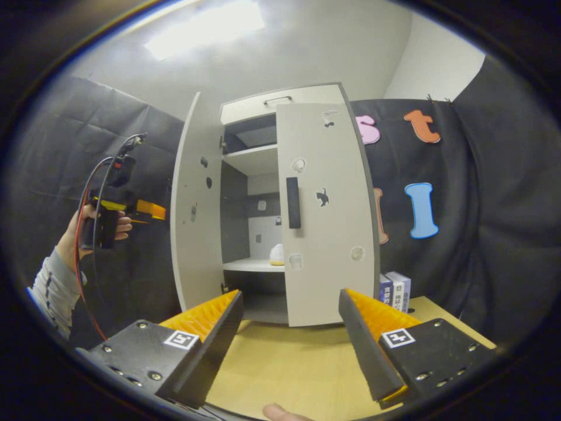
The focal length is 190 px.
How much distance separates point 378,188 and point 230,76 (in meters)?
1.87

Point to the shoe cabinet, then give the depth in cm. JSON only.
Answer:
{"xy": [284, 105], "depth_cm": 55.7}

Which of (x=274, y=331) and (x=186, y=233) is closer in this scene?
(x=186, y=233)

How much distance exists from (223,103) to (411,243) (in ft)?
3.84

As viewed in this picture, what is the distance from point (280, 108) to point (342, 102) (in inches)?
9.72

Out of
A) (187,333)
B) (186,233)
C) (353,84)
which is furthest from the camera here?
(353,84)

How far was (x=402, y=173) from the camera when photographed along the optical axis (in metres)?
0.81

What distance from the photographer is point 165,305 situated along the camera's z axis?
0.87 m

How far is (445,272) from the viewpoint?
66.8cm

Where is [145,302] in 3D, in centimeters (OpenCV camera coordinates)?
(-77.3, 57.5, 73.3)

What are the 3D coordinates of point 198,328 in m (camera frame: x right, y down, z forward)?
(-0.050, 0.078, 0.083)

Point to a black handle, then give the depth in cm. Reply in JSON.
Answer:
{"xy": [293, 202], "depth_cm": 50.0}

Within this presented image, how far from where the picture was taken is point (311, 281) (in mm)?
473

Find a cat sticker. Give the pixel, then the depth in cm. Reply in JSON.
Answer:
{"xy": [321, 197], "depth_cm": 51.1}

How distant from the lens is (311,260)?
18.97 inches

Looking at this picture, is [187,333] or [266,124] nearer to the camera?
[187,333]

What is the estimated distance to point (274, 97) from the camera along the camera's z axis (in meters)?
0.65

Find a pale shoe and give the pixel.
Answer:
(277, 255)

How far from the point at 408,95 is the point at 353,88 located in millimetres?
726

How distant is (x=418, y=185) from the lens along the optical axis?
2.535 ft

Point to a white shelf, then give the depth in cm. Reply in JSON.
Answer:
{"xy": [252, 265], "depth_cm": 61.9}

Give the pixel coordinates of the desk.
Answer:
(290, 368)

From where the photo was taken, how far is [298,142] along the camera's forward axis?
535 millimetres
